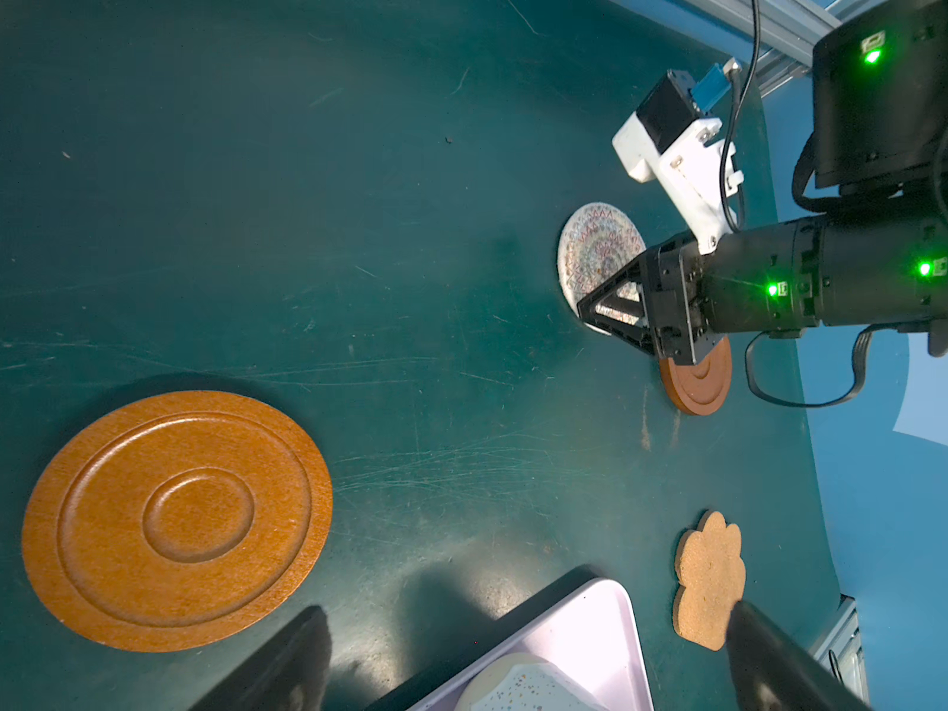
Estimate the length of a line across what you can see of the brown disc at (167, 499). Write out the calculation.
Actual span ≈ 10.6 cm
Endpoints: (128, 405), (225, 636)
Span in pixels = √((225 − 128)² + (636 − 405)²) = 251 px
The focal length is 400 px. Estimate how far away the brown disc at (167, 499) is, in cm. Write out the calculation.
Distance from the camera = focal length × actual span ÷ span in pixels = 400 × 10.6 ÷ 251 = 16.9 cm
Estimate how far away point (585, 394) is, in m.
0.325
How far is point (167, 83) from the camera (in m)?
0.190
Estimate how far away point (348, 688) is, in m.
0.221
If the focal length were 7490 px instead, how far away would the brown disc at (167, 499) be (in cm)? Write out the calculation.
Distance from the camera = focal length × actual span ÷ span in pixels = 7490 × 10.6 ÷ 251 = 316.3 cm
